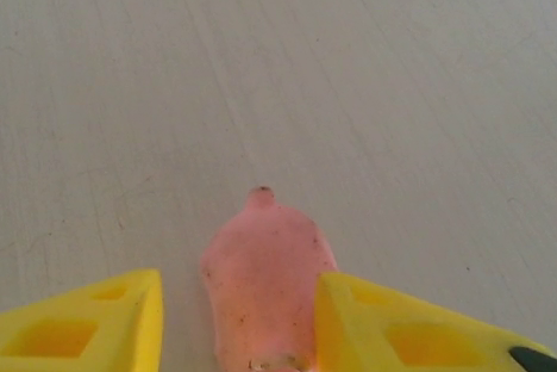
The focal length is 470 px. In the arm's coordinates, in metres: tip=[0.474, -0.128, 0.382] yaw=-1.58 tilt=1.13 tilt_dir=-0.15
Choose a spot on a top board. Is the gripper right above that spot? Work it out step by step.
Top board: pixel (216, 45)
Where the gripper would land: (241, 296)
Gap right in the image ~ -0.005 m
Gap up in the image ~ 0.090 m
Image right, in the arm's axes = (cos(yaw), sin(yaw)) = (cos(-1.58), sin(-1.58)) = (-0.009, -1.000)
Image up, in the arm's axes = (-sin(yaw), cos(yaw)) = (1.000, -0.009)
Move = gap right * image right + gap up * image up = -0.005 * (-0.009, -1.000) + 0.090 * (1.000, -0.009) = (0.090, 0.004) m
New position = tip + move = (0.474, -0.128) + (0.090, 0.004) = (0.564, -0.124) m
Length of the move = sqrt(0.090**2 + 0.004**2) = 0.090 m
Lined up (within 0.02 m)? 0.090 >= 0.02, so no
